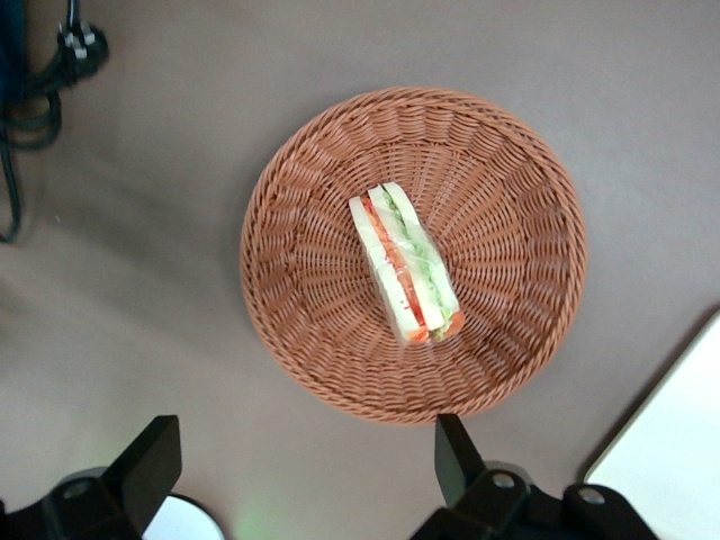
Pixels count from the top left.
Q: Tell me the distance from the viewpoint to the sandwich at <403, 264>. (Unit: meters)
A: roughly 0.329 meters
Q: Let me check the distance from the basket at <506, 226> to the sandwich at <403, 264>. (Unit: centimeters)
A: roughly 12.6 centimeters
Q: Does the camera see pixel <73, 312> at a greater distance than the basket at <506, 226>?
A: yes
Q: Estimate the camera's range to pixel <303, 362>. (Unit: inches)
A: roughly 16.0 inches
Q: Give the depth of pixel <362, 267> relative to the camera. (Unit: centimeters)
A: roughly 41.2 centimeters
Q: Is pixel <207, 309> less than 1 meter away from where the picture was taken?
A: yes
